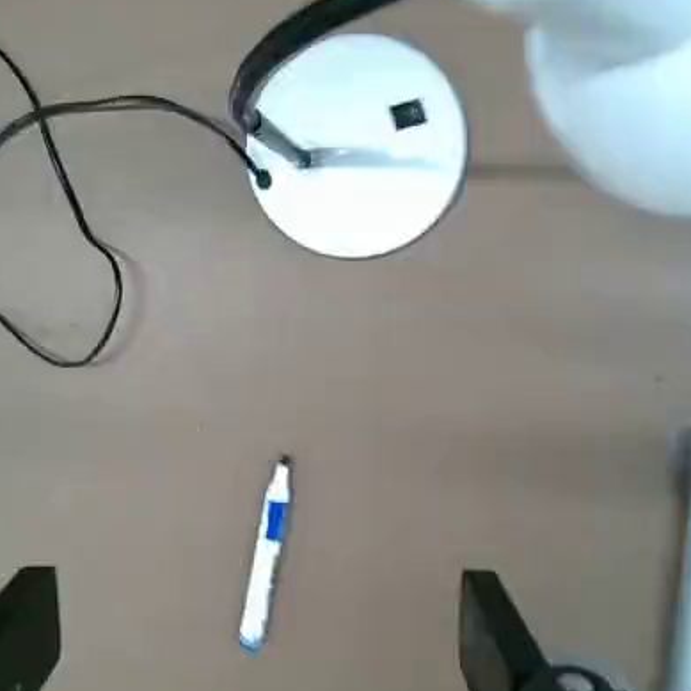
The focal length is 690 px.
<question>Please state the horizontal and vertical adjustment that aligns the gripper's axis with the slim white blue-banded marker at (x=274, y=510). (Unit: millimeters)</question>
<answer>Left: 13 mm, down: 90 mm.</answer>
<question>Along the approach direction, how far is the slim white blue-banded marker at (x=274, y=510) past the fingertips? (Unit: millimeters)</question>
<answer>293 mm.</answer>
